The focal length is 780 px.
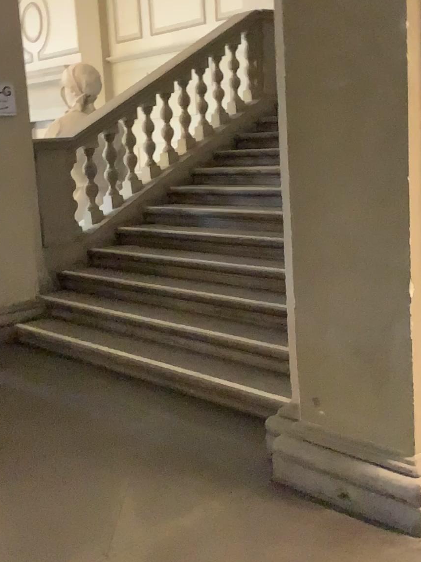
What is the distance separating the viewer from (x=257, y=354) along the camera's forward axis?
458cm

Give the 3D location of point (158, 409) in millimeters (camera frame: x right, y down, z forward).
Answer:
(-284, 697, 4293)

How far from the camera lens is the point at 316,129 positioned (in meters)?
2.98

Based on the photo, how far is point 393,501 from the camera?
291 centimetres

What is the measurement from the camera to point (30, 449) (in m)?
3.83

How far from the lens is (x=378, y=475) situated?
9.75 feet

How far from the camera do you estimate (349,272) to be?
3.01 metres

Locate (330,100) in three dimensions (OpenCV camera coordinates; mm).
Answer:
(446, -669, 2918)

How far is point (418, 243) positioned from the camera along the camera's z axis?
109 inches

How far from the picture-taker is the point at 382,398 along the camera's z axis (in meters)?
3.00

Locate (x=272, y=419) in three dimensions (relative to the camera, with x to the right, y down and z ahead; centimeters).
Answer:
(27, 60, 342)

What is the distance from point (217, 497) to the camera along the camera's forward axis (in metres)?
3.22
